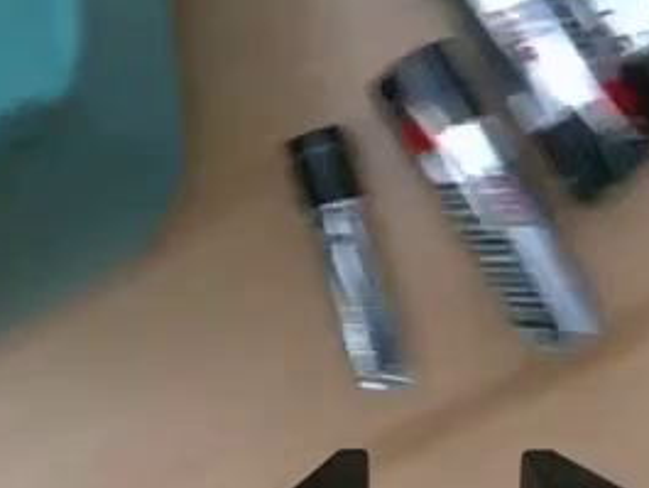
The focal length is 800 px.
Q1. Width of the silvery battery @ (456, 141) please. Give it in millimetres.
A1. 12 millimetres.

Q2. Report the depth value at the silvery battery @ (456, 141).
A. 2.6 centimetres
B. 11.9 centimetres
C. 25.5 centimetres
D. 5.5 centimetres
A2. B.

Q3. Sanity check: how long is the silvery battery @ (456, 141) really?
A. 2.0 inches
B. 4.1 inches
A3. A.

